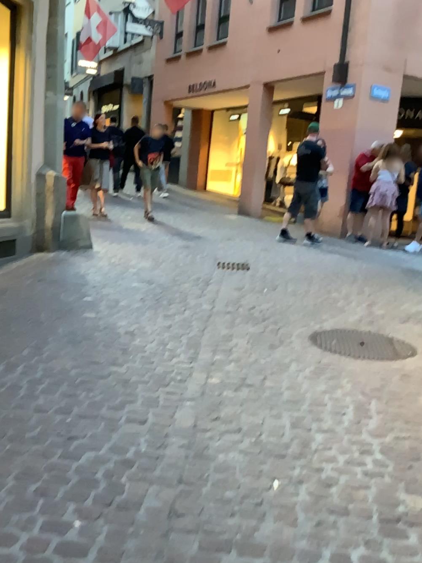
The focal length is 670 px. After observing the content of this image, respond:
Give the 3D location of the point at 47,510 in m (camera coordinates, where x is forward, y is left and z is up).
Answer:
(2.24, 0.55, -0.77)

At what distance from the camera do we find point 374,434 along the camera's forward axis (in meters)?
3.12

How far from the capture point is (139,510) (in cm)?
231

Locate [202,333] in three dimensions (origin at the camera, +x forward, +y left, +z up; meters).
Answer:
(4.60, 0.06, -0.36)

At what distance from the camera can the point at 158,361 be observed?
394 centimetres

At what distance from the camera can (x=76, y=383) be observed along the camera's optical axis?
3454mm

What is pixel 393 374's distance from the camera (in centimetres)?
408

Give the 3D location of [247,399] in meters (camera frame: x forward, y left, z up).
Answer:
(3.47, -0.19, -0.61)

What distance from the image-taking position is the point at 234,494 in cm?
247

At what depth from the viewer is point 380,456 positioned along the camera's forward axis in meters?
2.88

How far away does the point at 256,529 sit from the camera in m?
2.24

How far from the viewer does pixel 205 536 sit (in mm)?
2183
